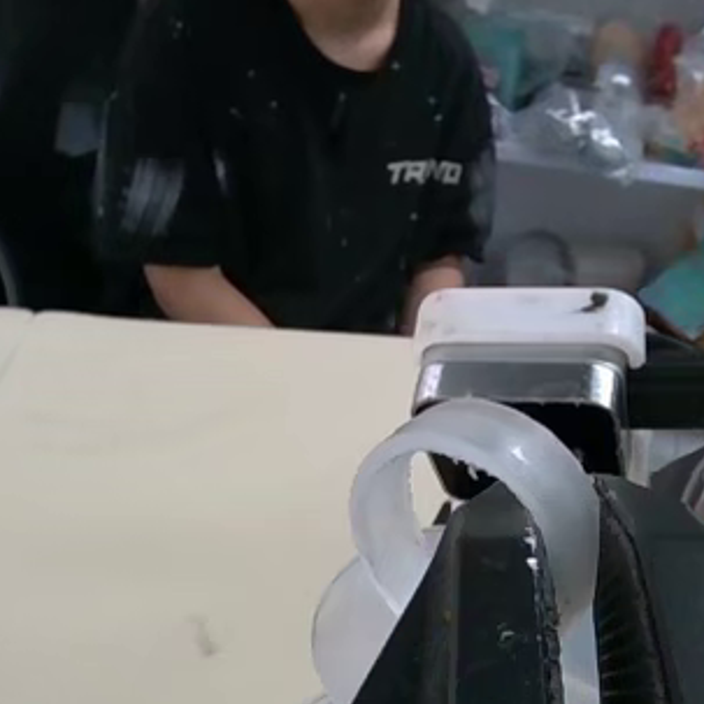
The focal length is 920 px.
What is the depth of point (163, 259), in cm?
95.0
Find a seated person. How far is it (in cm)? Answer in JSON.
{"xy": [310, 112], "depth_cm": 95.3}
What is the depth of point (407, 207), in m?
1.062
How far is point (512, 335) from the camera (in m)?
0.167
